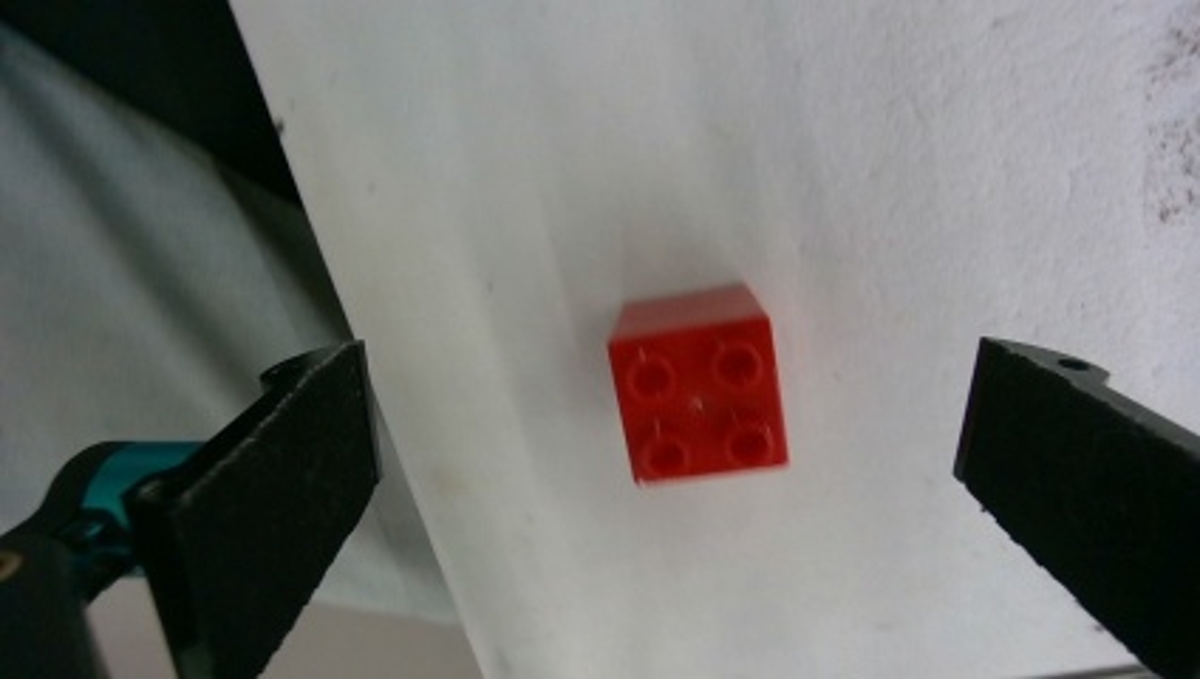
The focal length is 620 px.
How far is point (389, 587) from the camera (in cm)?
26.6
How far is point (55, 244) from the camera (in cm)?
22.8
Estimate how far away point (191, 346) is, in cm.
23.7
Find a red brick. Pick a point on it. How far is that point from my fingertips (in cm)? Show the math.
Where the fingertips would meet: pixel (647, 374), depth: about 11.2 cm
Red brick: pixel (697, 383), depth: about 11.7 cm
Ahead = object depth - fingertip depth = 11.7 - 11.2 = 0.5 cm
Right of the fingertips: about 1.0 cm
Down from the fingertips: about 0.2 cm
Straight-line distance = sqrt(ahead^2 + right^2 + down^2) = sqrt(0.5^2 + 1.0^2 + 0.2^2) = 1.1 cm
